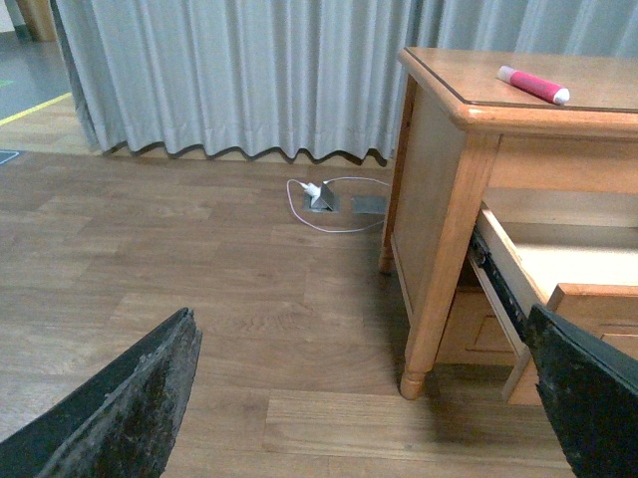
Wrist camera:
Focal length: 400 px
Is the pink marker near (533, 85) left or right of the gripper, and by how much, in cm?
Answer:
22.0 cm to the right, approximately.
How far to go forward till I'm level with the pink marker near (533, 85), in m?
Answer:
Still 0.369 m.
